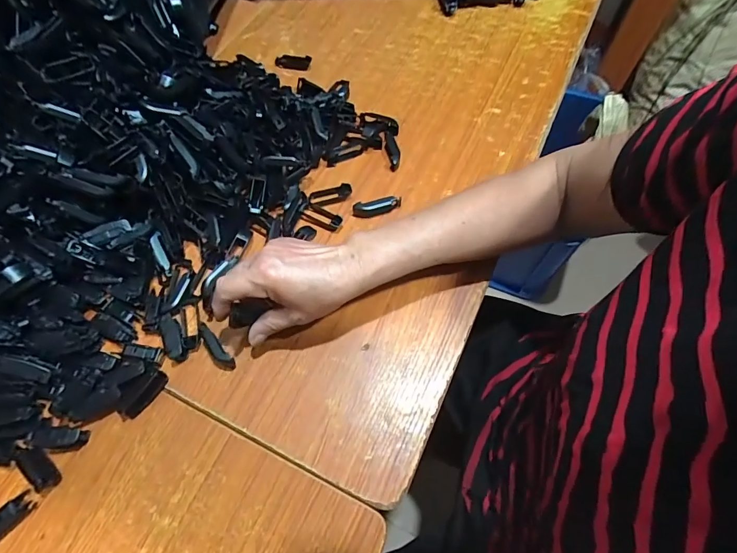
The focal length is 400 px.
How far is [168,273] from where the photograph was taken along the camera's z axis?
0.425 m

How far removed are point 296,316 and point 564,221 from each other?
0.264 meters

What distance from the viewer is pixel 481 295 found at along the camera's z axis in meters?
0.412

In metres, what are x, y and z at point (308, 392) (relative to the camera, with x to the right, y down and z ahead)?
(-0.058, 0.110, 0.369)

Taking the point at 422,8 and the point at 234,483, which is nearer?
the point at 234,483

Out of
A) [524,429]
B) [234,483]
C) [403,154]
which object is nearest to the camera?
[234,483]

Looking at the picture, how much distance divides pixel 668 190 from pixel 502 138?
26.9cm

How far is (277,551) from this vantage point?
309mm

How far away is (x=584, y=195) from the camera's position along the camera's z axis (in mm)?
363

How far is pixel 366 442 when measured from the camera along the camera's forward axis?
1.136 ft

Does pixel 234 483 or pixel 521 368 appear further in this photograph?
pixel 521 368

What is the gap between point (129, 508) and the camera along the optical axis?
0.323 meters

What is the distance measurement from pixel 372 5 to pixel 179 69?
1.183 feet

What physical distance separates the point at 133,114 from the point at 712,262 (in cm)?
53.5

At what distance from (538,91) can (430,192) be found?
0.738 ft

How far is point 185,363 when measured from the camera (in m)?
0.385

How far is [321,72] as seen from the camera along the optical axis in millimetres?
592

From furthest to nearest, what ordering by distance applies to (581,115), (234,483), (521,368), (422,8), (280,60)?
(581,115) → (422,8) → (280,60) → (521,368) → (234,483)

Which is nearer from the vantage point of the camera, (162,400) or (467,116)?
(162,400)

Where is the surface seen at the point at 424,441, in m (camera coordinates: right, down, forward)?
(0.049, 0.146, 0.346)

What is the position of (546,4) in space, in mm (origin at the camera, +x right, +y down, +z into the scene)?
(274, -417, 644)

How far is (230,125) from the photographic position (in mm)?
449

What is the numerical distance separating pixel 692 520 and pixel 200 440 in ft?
1.147
